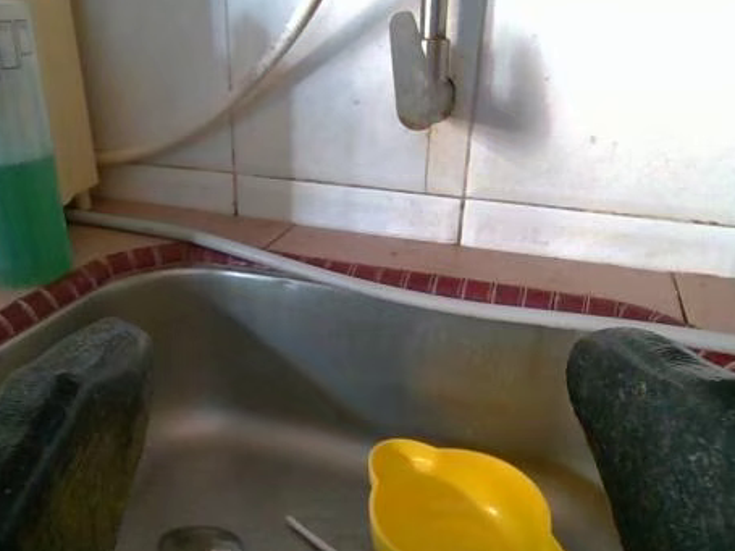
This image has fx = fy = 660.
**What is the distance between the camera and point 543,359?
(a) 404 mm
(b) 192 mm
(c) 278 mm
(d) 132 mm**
a

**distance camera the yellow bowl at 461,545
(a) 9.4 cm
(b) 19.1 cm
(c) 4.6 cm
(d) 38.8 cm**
d

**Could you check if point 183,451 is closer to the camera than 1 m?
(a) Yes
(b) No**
a

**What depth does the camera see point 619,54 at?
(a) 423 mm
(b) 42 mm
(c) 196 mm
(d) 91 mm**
a

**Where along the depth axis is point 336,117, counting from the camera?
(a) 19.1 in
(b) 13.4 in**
a

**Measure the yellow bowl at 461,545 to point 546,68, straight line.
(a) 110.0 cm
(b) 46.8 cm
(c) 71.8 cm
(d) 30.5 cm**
d

